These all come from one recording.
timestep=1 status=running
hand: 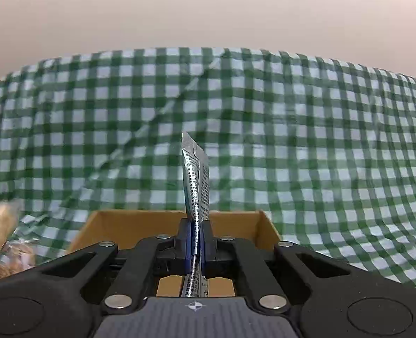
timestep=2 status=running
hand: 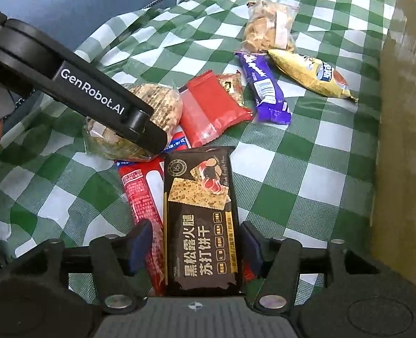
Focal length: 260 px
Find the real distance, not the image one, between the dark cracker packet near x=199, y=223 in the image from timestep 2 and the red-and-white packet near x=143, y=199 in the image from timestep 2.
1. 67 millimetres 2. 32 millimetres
1
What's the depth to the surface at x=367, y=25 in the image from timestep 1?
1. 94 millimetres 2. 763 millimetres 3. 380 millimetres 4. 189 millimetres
2
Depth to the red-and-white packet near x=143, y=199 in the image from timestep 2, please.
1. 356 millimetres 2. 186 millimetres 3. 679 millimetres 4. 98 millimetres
2
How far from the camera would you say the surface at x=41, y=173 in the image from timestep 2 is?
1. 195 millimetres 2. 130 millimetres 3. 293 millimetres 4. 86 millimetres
1
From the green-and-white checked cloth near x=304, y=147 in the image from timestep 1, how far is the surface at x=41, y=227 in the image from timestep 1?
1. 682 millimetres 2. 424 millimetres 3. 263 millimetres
1
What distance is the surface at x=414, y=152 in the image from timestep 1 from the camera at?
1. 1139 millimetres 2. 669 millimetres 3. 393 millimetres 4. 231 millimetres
2
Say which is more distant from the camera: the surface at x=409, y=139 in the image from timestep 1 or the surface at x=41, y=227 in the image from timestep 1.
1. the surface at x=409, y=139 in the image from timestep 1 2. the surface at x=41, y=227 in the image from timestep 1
1
